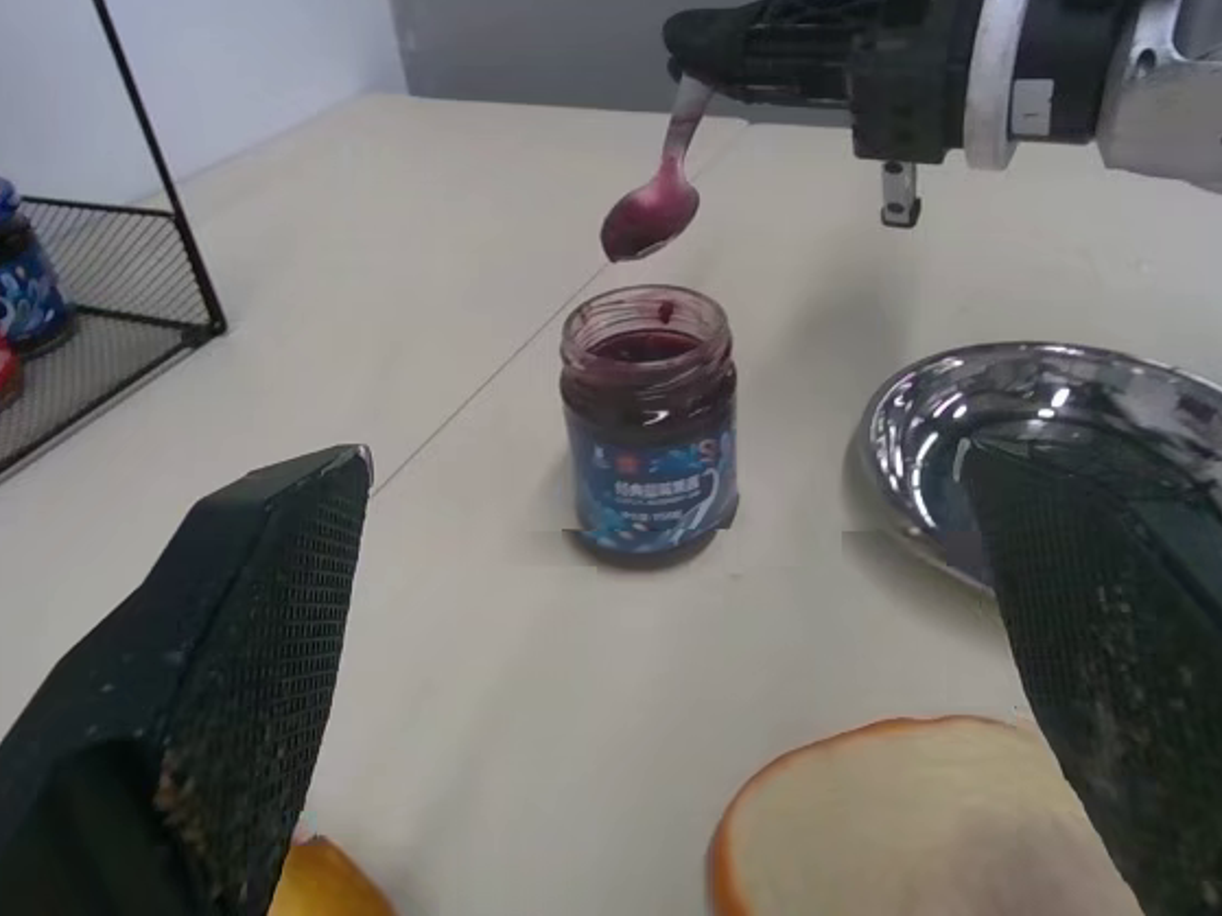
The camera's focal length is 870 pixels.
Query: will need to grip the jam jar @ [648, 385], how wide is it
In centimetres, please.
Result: 5.0 cm
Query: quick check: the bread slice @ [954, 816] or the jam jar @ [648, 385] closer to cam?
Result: the bread slice
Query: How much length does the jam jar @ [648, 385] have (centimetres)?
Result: 8.9 cm
